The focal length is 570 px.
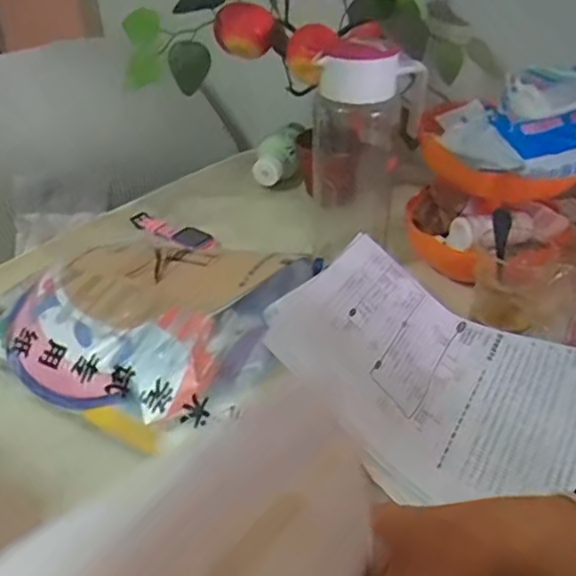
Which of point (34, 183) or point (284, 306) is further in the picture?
point (34, 183)

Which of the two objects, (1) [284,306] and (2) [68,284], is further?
(2) [68,284]

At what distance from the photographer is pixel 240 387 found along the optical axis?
15.33 inches

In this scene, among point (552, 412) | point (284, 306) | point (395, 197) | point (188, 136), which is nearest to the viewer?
point (284, 306)

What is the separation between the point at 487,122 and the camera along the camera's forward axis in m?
0.494

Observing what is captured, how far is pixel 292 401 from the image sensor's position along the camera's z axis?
1.291ft

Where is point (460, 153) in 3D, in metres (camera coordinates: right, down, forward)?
(0.157, -0.123, 0.518)

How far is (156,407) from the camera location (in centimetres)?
40.3

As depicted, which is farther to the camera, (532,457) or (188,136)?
(188,136)

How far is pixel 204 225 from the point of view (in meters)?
0.776

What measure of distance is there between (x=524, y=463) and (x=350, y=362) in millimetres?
155

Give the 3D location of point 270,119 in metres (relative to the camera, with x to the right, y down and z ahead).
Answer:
(-0.034, -0.327, 1.099)

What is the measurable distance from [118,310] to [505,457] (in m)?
0.330

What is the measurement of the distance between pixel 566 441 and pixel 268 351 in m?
0.250

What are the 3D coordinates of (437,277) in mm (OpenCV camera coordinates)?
(172, -12, 650)

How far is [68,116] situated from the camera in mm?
835

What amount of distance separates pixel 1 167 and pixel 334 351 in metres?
0.668

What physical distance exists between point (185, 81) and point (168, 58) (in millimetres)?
34

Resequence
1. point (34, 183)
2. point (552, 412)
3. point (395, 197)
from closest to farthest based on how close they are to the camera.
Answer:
point (552, 412)
point (395, 197)
point (34, 183)

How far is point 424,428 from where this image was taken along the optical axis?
44.4 cm

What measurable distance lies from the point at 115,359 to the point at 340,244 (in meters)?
0.295

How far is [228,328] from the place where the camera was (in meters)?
0.425

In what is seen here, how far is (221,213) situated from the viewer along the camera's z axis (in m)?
0.772
